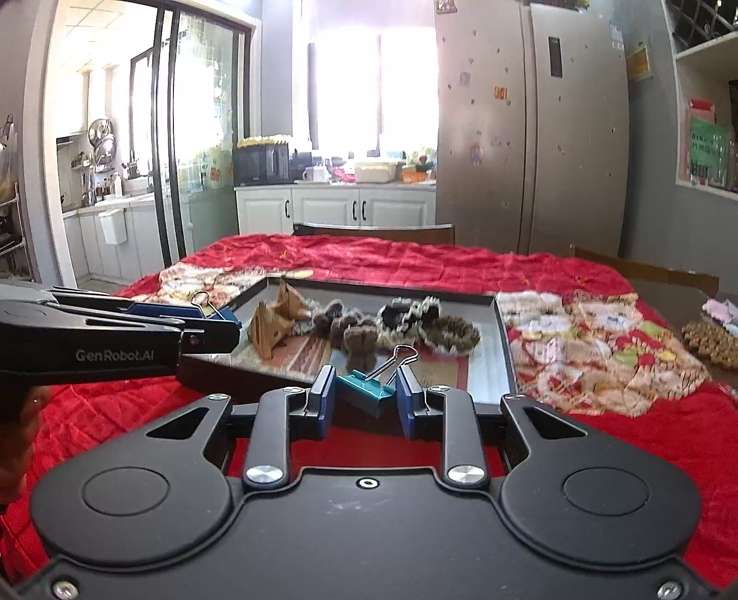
Q1. what depth is the refrigerator at column 530, row 138 at
A1. 1.26 meters

Q2. I'd like the distance from the camera to the spot at column 565, row 260.
A2. 0.65 meters

Q3. Compared with the spot at column 608, row 48, is the black tray at column 505, row 351 closer to the camera?
A3. yep

Q4. I'd like the distance from the camera to the spot at column 262, row 114.
A4. 2.31 meters

Q5. From where this photo was taken, how far away is the spot at column 590, row 224?
A5. 1.30 meters

Q6. For this image, determine the depth of the spot at column 102, row 281.
A6. 2.77 meters

Q7. Estimate the camera's range to the spot at column 90, row 225.
A7. 2.60 meters

